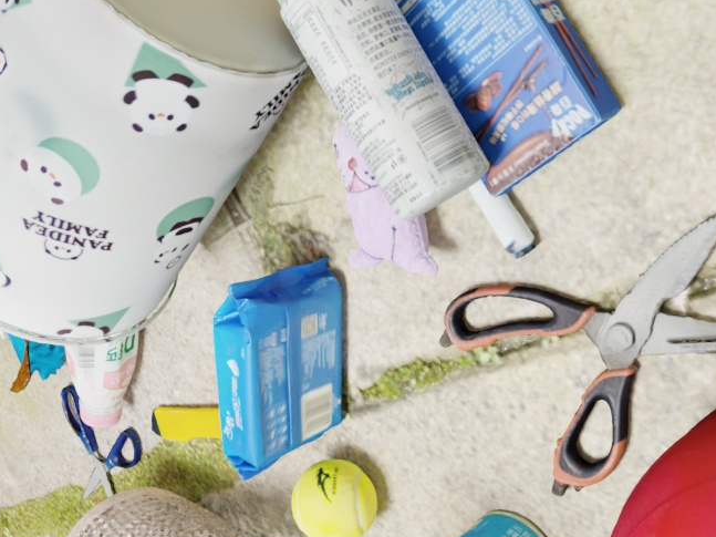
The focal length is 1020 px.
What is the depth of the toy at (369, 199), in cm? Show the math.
Endpoints: (341, 123), (363, 267)
Actual size ~ 9.2 cm
Size in pixels = sqrt((363 - 341)**2 + (267 - 123)**2) = 146 px
Depth = focal length * actual size / size in pixels = 1020 * 9.2 / 146 = 64.3 cm
